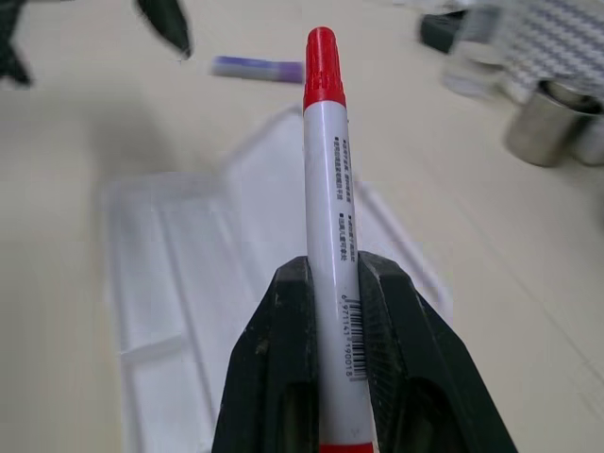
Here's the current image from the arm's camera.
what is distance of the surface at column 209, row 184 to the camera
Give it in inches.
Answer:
12 in
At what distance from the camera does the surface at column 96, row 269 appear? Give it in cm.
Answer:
24 cm
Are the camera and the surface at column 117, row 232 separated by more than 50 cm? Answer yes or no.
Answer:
no
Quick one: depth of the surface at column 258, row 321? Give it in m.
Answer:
0.07 m
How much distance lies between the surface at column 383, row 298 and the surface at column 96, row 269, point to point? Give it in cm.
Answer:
22 cm
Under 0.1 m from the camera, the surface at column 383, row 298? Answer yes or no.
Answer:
yes
